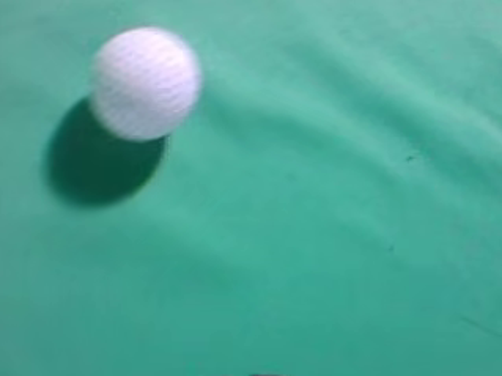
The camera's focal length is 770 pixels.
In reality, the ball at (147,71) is thirty-nine millimetres wide.
